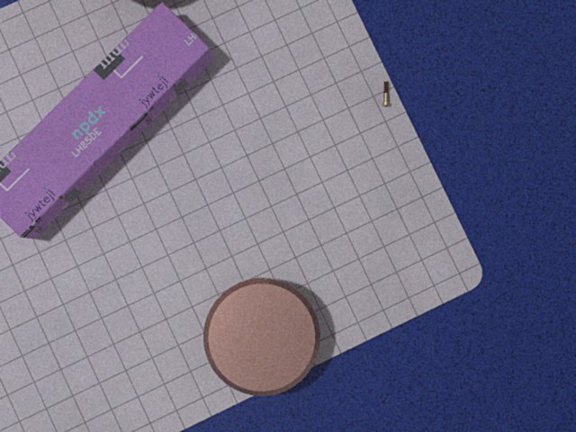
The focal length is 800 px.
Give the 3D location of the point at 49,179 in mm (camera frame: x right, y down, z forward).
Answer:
(-172, -26, 576)

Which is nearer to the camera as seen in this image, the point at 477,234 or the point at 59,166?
the point at 59,166

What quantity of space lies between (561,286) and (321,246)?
18.9 cm

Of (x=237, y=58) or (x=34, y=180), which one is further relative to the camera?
(x=237, y=58)

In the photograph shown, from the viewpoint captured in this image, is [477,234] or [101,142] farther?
[477,234]

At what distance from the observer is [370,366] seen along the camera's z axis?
613 millimetres

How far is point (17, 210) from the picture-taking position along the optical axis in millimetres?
574

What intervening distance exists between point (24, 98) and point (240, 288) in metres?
0.225

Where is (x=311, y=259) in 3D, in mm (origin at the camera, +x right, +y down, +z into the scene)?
(18, 34, 615)

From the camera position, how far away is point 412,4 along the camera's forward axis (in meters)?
0.632

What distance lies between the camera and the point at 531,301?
0.620m

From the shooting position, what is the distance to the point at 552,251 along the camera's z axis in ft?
2.044

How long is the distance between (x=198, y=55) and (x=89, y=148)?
0.104m

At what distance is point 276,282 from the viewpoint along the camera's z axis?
0.581 metres

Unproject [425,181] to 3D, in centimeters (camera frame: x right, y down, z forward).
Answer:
(10.7, -2.7, 62.2)

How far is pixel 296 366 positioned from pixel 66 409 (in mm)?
179

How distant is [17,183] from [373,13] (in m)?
0.301

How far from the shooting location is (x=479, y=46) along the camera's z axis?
2.072 ft

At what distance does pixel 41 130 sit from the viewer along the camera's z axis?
0.578m

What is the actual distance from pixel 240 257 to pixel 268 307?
0.179 feet

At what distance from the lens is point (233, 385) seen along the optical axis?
1.883 ft
